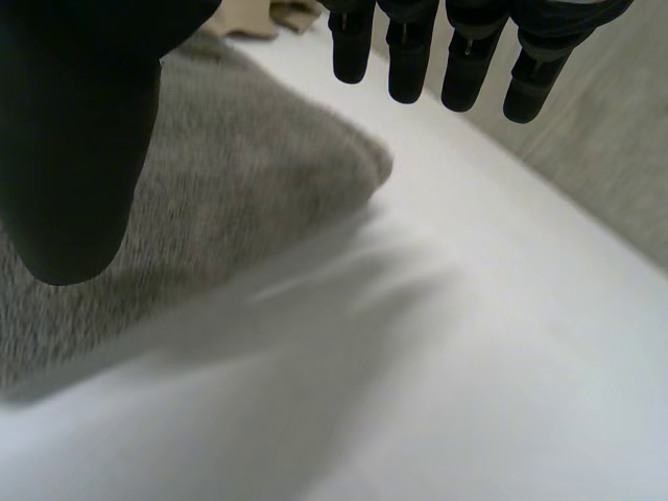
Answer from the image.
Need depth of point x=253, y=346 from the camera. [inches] 6.8 in.
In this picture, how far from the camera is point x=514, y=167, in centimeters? 56.3 cm.
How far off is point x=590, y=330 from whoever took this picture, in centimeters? 29.8 cm.
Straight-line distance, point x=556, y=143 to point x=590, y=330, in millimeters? 366 mm.
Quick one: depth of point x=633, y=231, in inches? 20.7 in.
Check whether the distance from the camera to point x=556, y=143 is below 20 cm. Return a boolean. False
